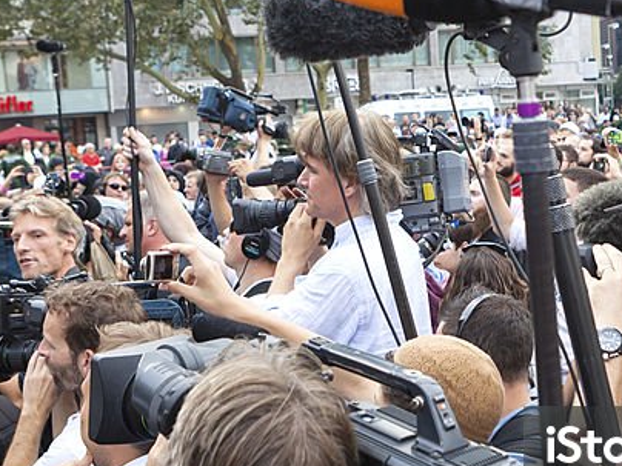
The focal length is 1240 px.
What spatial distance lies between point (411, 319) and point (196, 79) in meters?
41.7

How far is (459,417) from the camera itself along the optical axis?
2.66 meters

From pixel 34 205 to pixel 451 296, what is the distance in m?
1.94

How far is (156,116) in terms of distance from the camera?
56849mm

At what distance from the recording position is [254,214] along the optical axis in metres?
5.55

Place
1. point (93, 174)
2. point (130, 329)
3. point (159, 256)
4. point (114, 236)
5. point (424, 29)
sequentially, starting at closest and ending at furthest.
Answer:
1. point (424, 29)
2. point (130, 329)
3. point (159, 256)
4. point (114, 236)
5. point (93, 174)

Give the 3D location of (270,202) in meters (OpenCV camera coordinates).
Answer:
(-0.18, -0.14, 5.61)

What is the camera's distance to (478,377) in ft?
8.80

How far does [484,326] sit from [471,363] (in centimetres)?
76

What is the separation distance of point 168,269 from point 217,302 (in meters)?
1.40

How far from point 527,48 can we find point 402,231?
264cm

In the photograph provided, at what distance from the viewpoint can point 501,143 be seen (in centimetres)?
872

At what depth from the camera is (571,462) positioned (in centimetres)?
188

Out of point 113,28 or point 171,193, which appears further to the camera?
point 113,28

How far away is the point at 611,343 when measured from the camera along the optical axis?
2.90m

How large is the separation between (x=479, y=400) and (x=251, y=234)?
332cm

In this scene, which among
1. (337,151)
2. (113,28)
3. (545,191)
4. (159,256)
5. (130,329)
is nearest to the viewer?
(545,191)

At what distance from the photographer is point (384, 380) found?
1.93m

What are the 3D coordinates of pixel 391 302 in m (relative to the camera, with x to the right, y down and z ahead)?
(0.27, 0.23, 4.07)

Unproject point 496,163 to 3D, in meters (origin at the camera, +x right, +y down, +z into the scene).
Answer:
(1.20, -0.44, 7.97)

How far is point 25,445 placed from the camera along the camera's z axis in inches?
142

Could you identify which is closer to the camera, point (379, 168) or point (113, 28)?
point (379, 168)

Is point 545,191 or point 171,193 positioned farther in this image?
point 171,193
